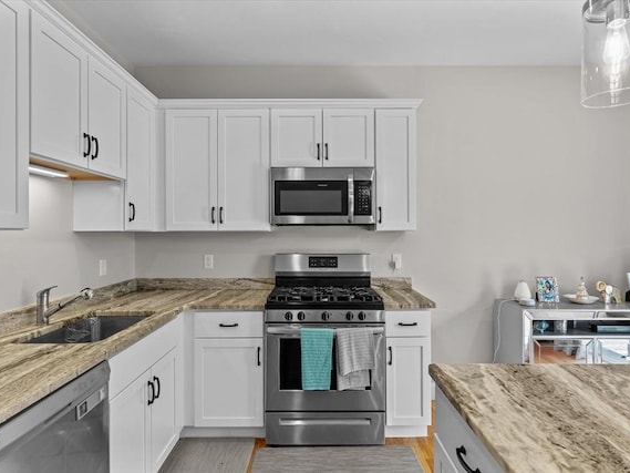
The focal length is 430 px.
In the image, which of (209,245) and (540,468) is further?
(209,245)

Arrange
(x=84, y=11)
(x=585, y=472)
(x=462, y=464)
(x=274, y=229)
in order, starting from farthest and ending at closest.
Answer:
(x=274, y=229), (x=84, y=11), (x=462, y=464), (x=585, y=472)

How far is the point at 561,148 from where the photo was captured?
3.46 m

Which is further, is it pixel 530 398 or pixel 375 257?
pixel 375 257

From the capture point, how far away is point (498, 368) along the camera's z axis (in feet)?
4.61

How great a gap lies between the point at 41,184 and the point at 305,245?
5.97 feet

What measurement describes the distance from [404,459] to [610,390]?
1749mm

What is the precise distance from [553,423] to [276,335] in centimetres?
197

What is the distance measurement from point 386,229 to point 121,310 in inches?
72.4

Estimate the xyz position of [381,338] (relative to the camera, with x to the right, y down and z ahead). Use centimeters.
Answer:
(43, 65, 277)

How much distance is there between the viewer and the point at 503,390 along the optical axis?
1195 mm

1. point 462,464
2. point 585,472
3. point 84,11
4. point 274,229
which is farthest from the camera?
point 274,229

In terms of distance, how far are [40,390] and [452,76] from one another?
339cm

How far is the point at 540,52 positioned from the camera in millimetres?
3208

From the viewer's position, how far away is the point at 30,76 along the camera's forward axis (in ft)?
5.73

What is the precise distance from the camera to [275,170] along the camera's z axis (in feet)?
10.4

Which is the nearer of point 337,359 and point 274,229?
point 337,359

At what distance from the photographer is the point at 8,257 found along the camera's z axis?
2131 mm

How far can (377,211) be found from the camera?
10.4 ft

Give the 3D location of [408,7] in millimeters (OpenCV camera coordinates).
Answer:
(552, -1358, 2562)

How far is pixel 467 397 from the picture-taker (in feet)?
3.77

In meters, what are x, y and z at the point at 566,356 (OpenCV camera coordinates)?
(1.73, 0.83, 2.96)

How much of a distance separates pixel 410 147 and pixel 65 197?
7.55 ft
